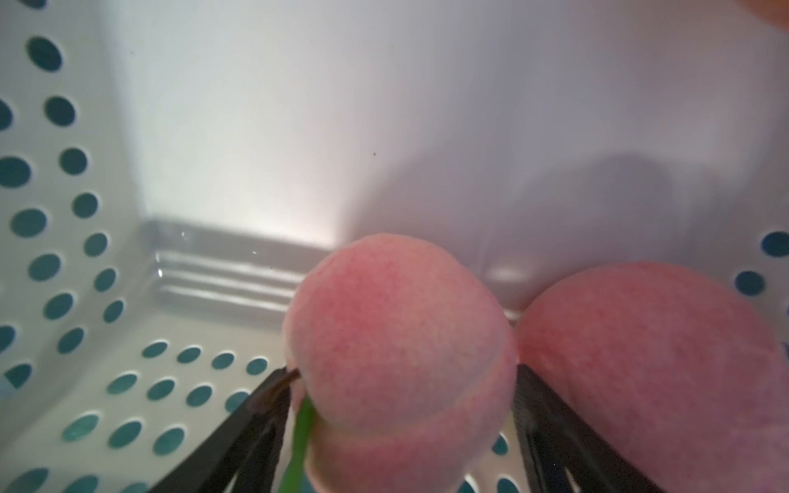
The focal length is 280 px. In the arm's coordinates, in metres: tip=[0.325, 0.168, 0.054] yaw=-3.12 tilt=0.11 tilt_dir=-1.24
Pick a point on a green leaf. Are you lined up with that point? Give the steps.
Green leaf: at (301, 444)
Where the gripper would land: (396, 390)
Offset right in the picture ≈ -0.027 m
Offset up in the picture ≈ -0.001 m
Picture right, in the arm's axes = (cos(yaw), sin(yaw)) = (cos(-3.12), sin(-3.12)) = (-1.000, -0.022)
Picture up, in the arm's axes = (-sin(yaw), cos(yaw)) = (0.022, -1.000)
Move = offset right * picture right + offset up * picture up = -0.027 * (-1.000, -0.022) + (-0.001) * (0.022, -1.000) = (0.027, 0.002) m
New position = tip + move = (0.325, 0.168) + (0.027, 0.002) = (0.352, 0.170) m
Distance to move = sqrt(0.027^2 + 0.002^2) = 0.027 m
Lined up (within 0.02 m)? 0.027 >= 0.02, so no
